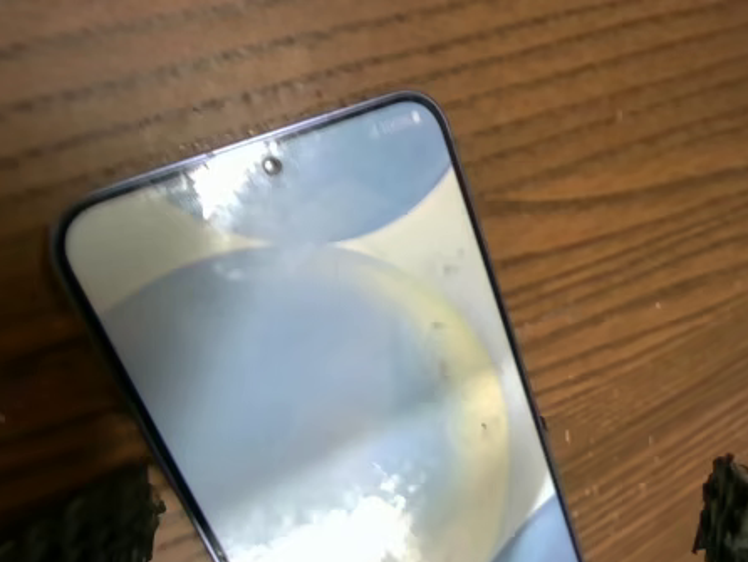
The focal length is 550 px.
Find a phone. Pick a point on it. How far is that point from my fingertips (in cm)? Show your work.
Where the fingertips would meet: at (404, 495), depth ~ 9.5 cm
Phone: at (275, 270), depth ~ 10.3 cm
Ahead = object depth - fingertip depth = 10.3 - 9.5 = 0.8 cm
Right of the fingertips ~ -2.4 cm
Down from the fingertips ~ -4.0 cm
Straight-line distance = sqrt(ahead**2 + right**2 + down**2) = sqrt(0.8**2 + (-2.4)**2 + (-4.0)**2) = 4.7 cm
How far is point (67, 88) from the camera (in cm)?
8.9
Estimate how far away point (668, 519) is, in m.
0.173
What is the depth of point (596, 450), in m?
0.154
